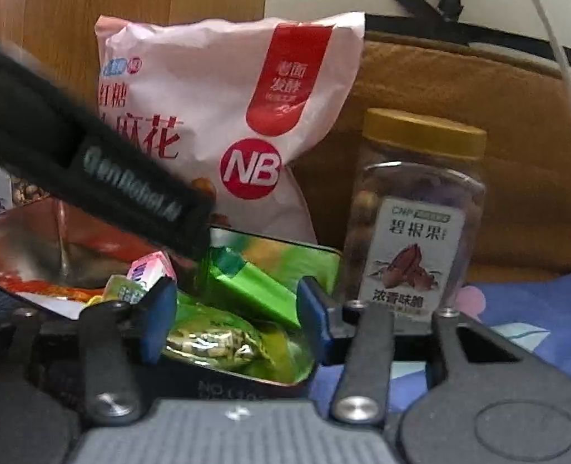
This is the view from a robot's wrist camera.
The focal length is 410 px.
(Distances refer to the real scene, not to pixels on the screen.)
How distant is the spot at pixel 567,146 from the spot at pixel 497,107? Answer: approx. 9.1 centimeters
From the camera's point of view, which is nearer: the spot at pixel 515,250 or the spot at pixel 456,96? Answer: the spot at pixel 456,96
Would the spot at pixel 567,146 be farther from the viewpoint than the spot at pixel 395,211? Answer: yes
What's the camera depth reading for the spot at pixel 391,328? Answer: approx. 9.1 centimeters
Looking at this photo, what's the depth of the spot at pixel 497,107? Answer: approx. 31.8 centimeters
